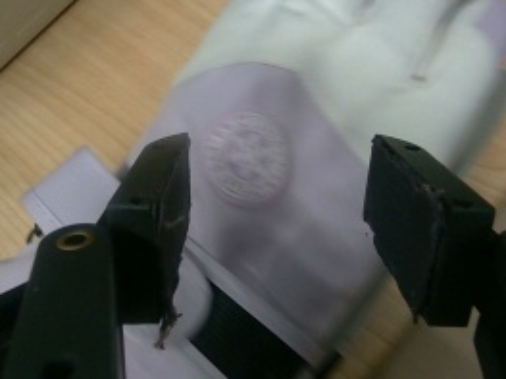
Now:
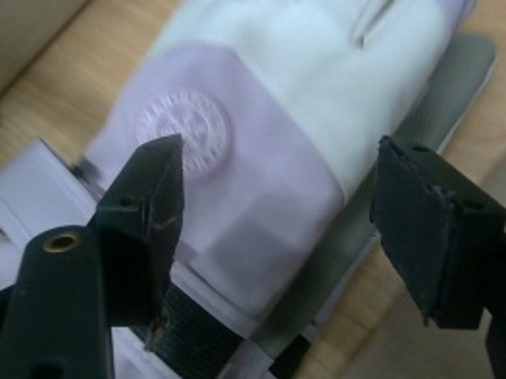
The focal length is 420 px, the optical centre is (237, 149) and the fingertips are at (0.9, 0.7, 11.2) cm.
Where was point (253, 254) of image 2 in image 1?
[313, 279]
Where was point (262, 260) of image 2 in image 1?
[321, 284]
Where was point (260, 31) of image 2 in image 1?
[320, 56]
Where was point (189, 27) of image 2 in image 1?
[244, 42]
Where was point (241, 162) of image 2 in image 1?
[299, 188]
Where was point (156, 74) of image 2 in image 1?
[217, 91]
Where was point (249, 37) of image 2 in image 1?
[309, 61]
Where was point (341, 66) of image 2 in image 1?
[401, 101]
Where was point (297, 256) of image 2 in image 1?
[353, 280]
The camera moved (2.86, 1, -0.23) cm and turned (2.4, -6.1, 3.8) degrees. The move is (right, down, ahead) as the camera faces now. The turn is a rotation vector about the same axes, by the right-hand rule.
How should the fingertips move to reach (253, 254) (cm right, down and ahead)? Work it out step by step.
Same point in image 1: (313, 279)
Lens distortion: small
Without the rotation = (313, 279) rotated by (-2.4, 6.1, -3.8) degrees = (371, 295)
Disparity in x = 371 − 253 = 118 px
Pixels from centre = 371 − 237 = 134 px
Depth = (focal length × move right − pixels from centre × move ahead) ÷ disparity = (420 × 2.86 − 134 × (-0.23)) ÷ 118 = (1201.2 − (-30.82)) ÷ 118 = 1232.02 ÷ 118 = 10.4 cm
Right of the camera = (x − centre x) × depth ÷ focal length = (253 − 237) × 10.4 ÷ 420 = 0.4 cm
Down from the camera = (y − centre y) × depth ÷ focal length = (254 − 149) × 10.4 ÷ 420 = 2.6 cm
From the fingertips = (right, down, depth) − fingertips = (0.4, 2.6, 10.4) − (0.9, 0.7, 11.2) = (-0.5, 1.9, -0.8) cm
Is that point where the fingertips would close? maybe
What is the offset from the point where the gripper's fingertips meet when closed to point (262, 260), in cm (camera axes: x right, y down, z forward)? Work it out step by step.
Same point in image 1: (321, 284)
Lens distortion: small
Without the rotation = (321, 284) rotated by (-2.4, 6.1, -3.8) degrees = (380, 300)
Disparity in x = 380 − 262 = 118 px
Pixels from centre = 380 − 237 = 143 px
Depth = (focal length × move right − pixels from centre × move ahead) ÷ disparity = (420 × 2.86 − 143 × (-0.23)) ÷ 118 = (1201.2 − (-32.89)) ÷ 118 = 1234.09 ÷ 118 = 10.5 cm
Right of the camera = (x − centre x) × depth ÷ focal length = (262 − 237) × 10.5 ÷ 420 = 0.6 cm
Down from the camera = (y − centre y) × depth ÷ focal length = (260 − 149) × 10.5 ÷ 420 = 2.8 cm
From the fingertips = (right, down, depth) − fingertips = (0.6, 2.8, 10.5) − (0.9, 0.7, 11.2) = (-0.3, 2.1, -0.7) cm
Is that point where the fingertips would close? maybe
